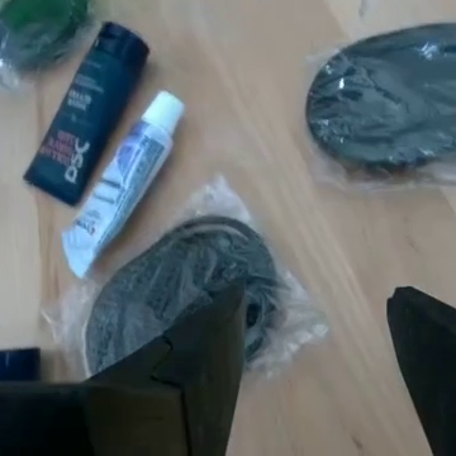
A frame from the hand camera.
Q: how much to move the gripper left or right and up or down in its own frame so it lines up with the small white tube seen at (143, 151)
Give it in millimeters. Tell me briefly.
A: You'd move 76 mm to the left and 23 mm up.
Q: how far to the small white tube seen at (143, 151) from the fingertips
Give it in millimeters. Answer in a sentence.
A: The gap from the gripper tips to the small white tube seen at (143, 151) is around 132 mm.
